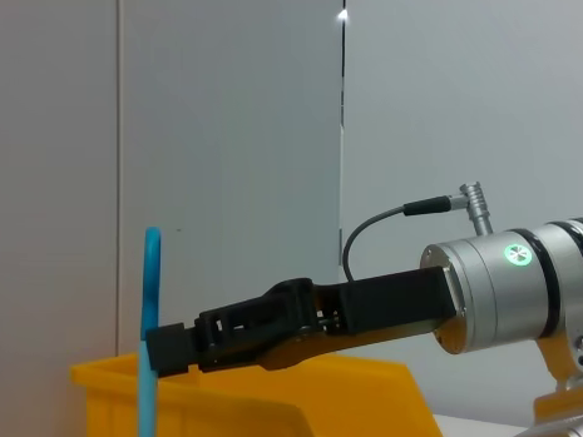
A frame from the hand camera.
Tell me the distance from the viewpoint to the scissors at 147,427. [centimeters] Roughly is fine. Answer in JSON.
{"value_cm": 36}
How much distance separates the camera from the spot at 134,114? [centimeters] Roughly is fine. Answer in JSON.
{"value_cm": 59}
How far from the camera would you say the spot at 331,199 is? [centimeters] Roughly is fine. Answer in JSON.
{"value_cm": 91}
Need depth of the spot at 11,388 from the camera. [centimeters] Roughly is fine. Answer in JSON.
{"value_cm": 49}
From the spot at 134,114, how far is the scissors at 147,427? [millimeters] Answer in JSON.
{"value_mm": 296}
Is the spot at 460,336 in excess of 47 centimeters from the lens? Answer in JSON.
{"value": false}
